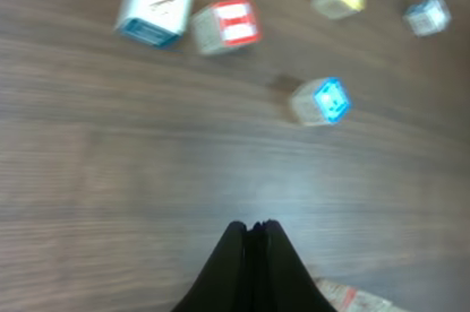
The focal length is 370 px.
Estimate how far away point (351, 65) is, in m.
0.372
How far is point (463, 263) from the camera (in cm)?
46.5
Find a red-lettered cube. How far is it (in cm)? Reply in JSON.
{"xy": [227, 31], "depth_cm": 24.6}
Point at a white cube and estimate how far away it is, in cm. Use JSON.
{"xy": [151, 23], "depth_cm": 21.3}
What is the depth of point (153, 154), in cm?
23.6
